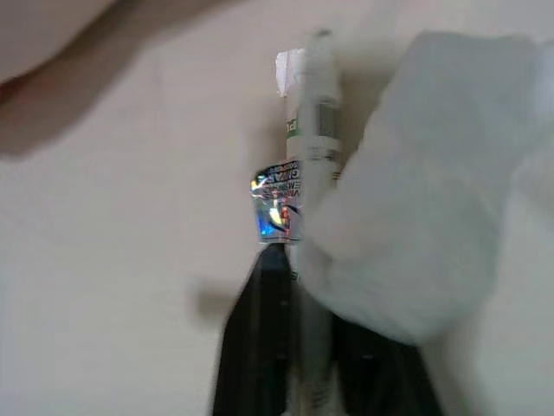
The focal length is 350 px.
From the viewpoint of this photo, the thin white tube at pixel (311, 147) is 3.5 inches away.
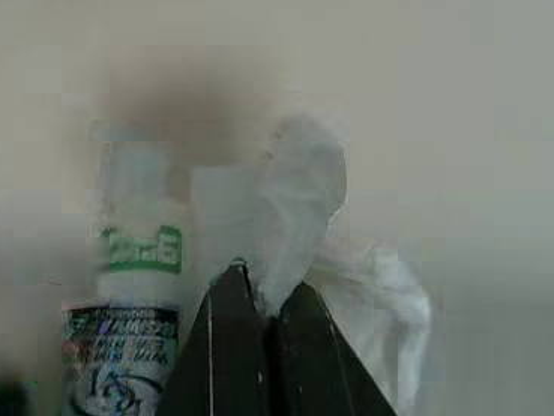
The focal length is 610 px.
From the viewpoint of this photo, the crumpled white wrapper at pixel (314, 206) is 4.1 inches away.
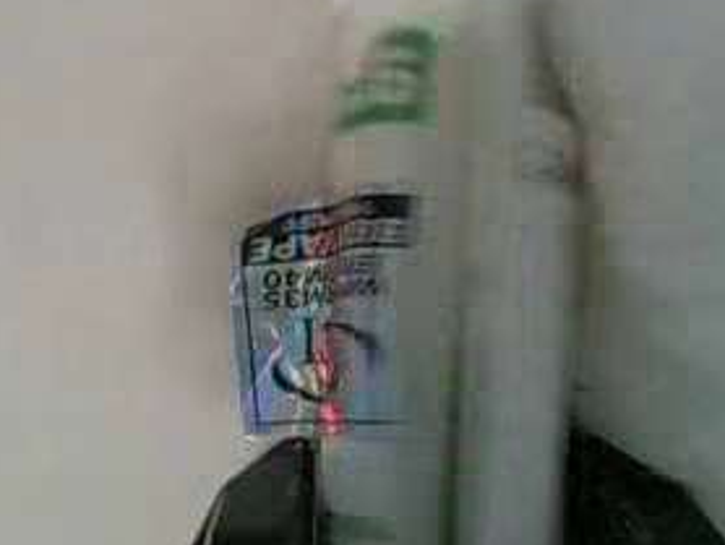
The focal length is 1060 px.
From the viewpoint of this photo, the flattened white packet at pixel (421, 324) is 3.5 inches away.
